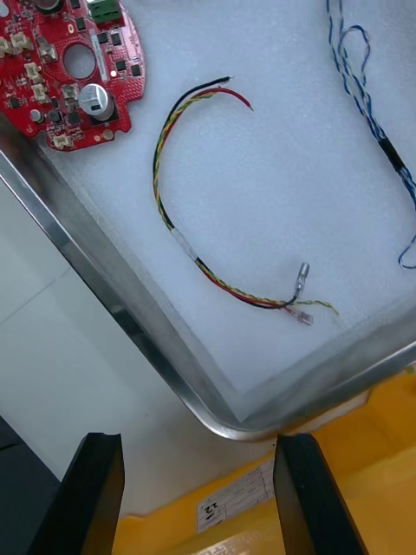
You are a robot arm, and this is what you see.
What's the depth to the metal tray located at (103, 299) (m)? Number only. -> 0.206
Report the point-to-point distance between point (256, 142) and point (157, 352). I need it in m. Number only. -> 0.140
Point (123, 529) is how far from the metal tray located at (103, 299) (m)? Number only. -> 0.204
At what distance from the camera does point (250, 109) appear (m)? Number only. -> 0.196
So how far away from us is point (204, 146) in this picture (m)? Number only. -> 0.203
What's the depth of point (256, 250) in this frame (m)? Number only. -> 0.216
distance from camera to point (157, 352) (m)? Number only. -> 0.212
